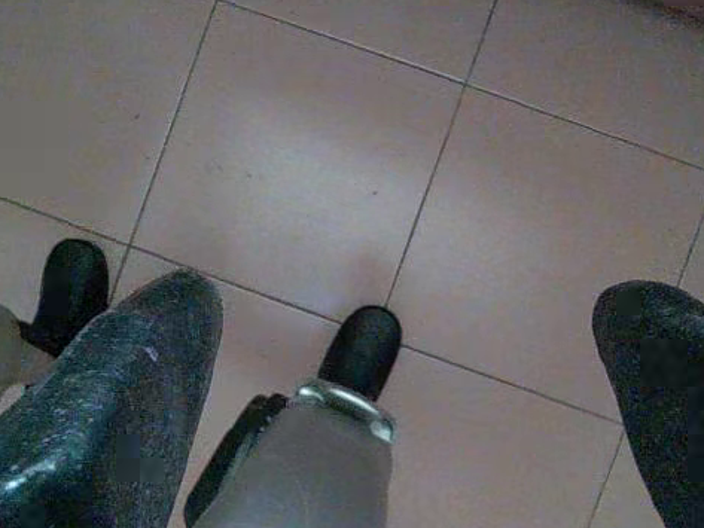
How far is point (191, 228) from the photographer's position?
66.1 cm

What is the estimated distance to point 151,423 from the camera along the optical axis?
70mm

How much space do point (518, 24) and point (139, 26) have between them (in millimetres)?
418

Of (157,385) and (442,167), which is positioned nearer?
(157,385)

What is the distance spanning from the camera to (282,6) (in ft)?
2.162

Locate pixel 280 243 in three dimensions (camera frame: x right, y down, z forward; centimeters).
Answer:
(-7.8, -2.3, 65.9)

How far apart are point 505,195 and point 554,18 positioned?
202 mm

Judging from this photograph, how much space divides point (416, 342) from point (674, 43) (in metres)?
0.433

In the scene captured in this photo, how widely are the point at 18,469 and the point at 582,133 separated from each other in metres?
0.681

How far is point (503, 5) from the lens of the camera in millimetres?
654

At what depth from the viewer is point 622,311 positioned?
9.3 cm

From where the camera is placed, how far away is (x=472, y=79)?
655 mm

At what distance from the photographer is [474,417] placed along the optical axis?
65.7cm

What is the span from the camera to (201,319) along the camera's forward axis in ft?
0.298

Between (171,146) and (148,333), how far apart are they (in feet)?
2.056

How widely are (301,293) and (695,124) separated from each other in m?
0.470

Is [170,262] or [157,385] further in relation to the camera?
[170,262]

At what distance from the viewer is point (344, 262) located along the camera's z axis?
25.93 inches

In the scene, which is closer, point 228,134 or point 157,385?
point 157,385

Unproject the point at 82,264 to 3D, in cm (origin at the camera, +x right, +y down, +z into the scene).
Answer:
(-28.6, 0.0, 63.8)

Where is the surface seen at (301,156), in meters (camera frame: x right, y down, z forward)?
(-0.055, -0.118, 0.659)
